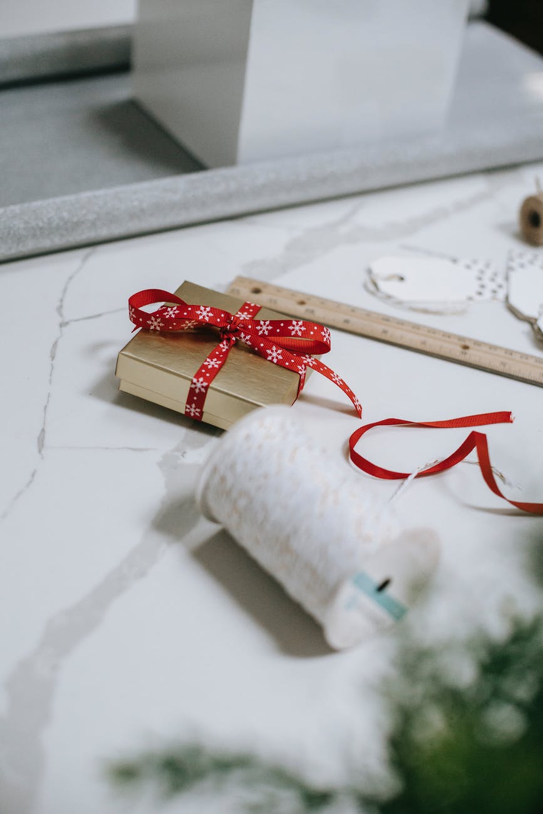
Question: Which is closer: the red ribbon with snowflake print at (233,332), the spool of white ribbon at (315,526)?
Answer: the spool of white ribbon

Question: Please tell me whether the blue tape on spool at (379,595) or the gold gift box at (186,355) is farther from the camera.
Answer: the gold gift box

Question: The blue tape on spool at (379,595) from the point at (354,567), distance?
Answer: approximately 14 millimetres

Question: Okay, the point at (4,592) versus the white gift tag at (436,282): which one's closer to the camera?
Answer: the point at (4,592)

